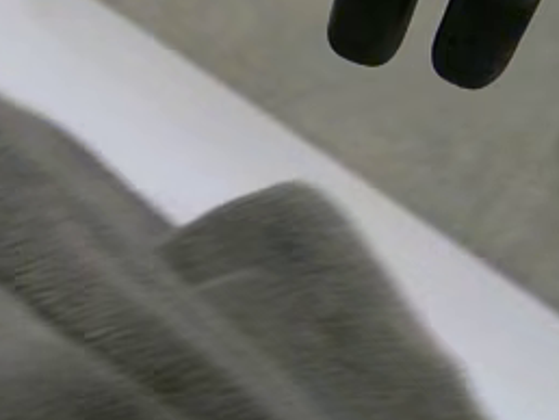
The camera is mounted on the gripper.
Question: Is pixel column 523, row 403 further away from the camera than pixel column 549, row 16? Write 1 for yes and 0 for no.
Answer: 0

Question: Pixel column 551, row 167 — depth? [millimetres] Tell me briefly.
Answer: Pixel column 551, row 167 sits about 692 millimetres away.

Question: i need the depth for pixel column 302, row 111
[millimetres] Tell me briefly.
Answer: Close to 801 millimetres.

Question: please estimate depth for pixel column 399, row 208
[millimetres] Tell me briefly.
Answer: The camera is 746 millimetres from pixel column 399, row 208.

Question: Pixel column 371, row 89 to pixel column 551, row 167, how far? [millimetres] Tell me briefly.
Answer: Looks like 163 millimetres.

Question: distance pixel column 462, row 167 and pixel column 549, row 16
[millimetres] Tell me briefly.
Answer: About 133 millimetres, straight-line.

